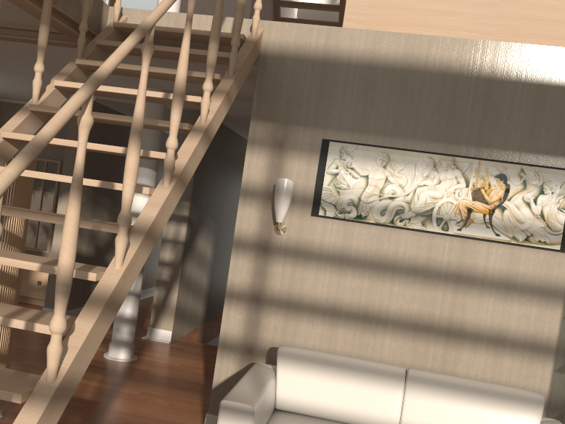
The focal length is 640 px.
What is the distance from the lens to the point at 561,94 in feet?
12.8

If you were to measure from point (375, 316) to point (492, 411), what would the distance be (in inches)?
34.9

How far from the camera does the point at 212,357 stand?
621 cm

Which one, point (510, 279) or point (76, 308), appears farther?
point (76, 308)

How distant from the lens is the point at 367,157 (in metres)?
4.04

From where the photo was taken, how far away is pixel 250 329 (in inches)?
163

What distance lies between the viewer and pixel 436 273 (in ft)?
13.1

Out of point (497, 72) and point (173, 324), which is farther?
point (173, 324)

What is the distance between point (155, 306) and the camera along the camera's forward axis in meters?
6.59

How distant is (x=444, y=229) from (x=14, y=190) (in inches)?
99.6

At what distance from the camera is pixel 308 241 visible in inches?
161

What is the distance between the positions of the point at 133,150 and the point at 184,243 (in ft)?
13.9

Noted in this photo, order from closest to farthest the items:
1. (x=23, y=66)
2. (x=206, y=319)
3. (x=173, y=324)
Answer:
(x=23, y=66) < (x=173, y=324) < (x=206, y=319)

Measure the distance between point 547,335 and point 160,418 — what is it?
2.52 m

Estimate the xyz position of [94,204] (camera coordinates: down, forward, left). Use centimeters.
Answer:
(-9, 709, 209)

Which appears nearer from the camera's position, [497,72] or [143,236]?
[143,236]

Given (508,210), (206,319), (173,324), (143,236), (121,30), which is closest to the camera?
(143,236)

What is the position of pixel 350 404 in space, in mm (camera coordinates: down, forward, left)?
(1062, 3544, -375)

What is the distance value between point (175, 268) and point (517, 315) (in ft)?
12.0

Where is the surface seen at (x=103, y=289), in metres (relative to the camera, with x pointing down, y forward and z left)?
(0.28, 2.31, 0.65)

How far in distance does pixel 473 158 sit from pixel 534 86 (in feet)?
1.79

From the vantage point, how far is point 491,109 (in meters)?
3.96

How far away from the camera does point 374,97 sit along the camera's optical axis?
4.06 meters
